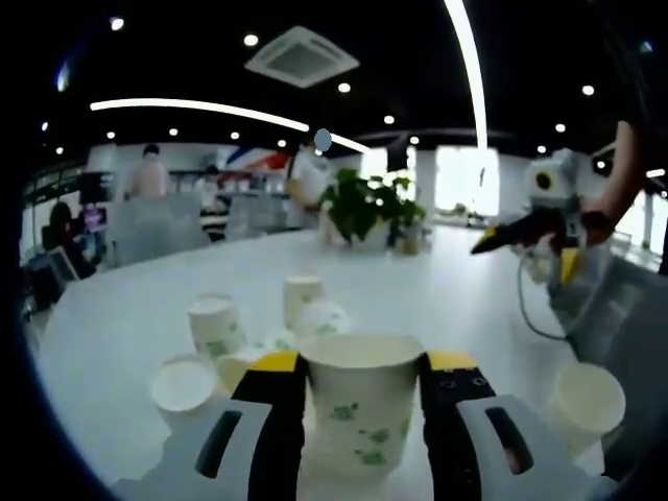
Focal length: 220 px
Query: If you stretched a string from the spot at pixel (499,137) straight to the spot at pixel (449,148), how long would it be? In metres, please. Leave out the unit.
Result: 1.38
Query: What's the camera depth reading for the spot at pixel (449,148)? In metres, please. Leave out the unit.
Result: 4.77
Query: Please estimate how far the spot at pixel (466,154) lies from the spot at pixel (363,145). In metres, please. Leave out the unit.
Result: 2.70
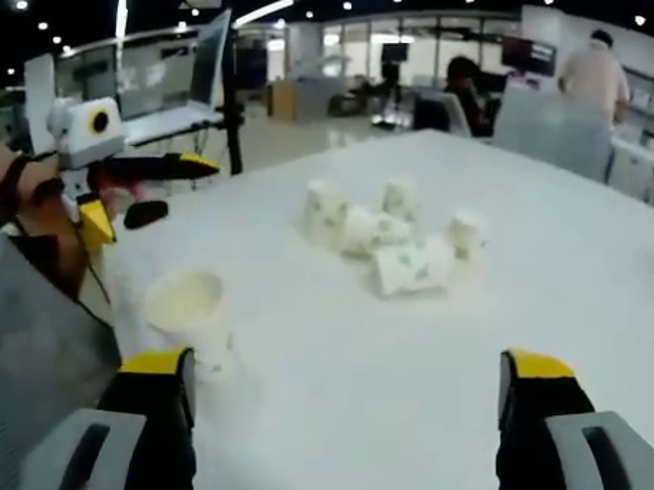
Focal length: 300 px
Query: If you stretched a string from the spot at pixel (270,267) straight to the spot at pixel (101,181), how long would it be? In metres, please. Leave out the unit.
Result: 0.24
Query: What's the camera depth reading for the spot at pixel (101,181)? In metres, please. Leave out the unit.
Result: 0.26
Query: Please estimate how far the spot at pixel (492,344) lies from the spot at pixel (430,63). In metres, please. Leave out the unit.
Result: 6.17
